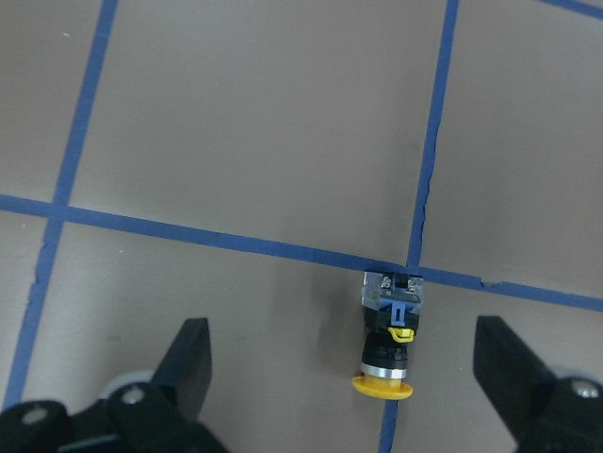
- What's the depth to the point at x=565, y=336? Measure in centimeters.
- about 33.6 centimeters
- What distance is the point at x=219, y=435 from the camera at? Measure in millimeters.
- about 285 millimeters
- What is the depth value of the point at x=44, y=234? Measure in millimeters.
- about 277 millimeters
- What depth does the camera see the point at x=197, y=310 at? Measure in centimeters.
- about 28.9 centimeters
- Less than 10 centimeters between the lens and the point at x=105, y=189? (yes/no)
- no
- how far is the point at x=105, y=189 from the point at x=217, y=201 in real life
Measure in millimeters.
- about 72 millimeters
